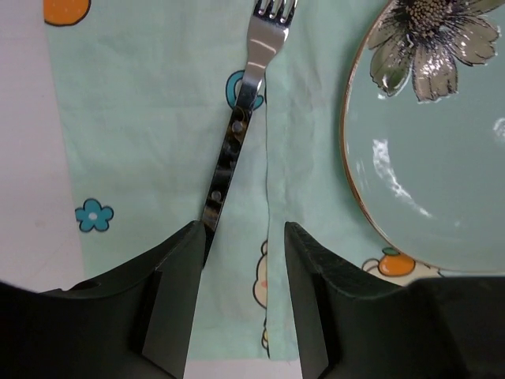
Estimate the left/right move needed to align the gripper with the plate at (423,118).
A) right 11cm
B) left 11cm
A
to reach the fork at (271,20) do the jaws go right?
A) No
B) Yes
B
